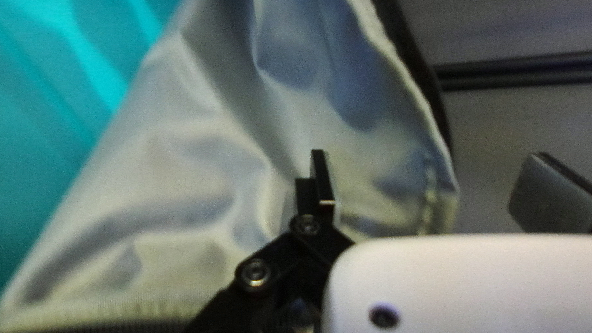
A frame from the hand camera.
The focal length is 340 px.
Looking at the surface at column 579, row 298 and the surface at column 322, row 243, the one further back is the surface at column 322, row 243.
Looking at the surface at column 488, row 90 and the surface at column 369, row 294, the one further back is the surface at column 488, row 90.
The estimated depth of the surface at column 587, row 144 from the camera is 48.9 centimeters.
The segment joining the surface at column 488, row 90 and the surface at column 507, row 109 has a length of 4.4 centimeters.
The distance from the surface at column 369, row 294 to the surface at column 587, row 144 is 58.1 centimeters.
